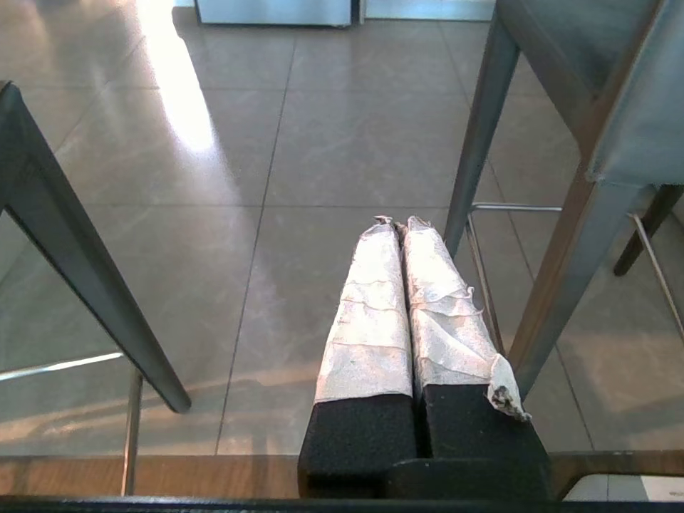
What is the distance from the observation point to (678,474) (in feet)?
2.237

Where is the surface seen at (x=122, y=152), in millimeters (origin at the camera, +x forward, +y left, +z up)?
(1293, 605, 288)

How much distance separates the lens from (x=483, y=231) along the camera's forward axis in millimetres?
1067

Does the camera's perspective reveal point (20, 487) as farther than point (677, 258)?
No

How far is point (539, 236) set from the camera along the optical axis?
1.050 metres

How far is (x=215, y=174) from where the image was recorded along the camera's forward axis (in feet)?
4.006

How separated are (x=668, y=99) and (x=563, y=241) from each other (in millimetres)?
145

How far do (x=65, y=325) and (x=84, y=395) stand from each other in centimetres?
17.2

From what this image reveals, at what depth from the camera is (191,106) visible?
57.86 inches

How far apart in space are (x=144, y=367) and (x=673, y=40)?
0.653 meters

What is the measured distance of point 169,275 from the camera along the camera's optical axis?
97.0cm

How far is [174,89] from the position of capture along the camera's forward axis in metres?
1.552

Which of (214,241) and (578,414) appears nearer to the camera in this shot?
(578,414)

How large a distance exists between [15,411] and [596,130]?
2.989ft

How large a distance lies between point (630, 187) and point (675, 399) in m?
0.619

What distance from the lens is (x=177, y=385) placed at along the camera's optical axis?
28.03 inches

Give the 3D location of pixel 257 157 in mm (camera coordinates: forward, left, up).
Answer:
(1272, 230, 268)

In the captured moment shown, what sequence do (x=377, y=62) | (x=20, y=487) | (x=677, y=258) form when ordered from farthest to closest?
(x=377, y=62) → (x=677, y=258) → (x=20, y=487)

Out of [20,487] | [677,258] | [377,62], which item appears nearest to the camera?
[20,487]

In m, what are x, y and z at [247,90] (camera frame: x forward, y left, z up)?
(1.545, 0.312, 0.548)

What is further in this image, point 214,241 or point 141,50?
point 141,50

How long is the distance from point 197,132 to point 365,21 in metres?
1.013

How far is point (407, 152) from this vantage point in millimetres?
1291
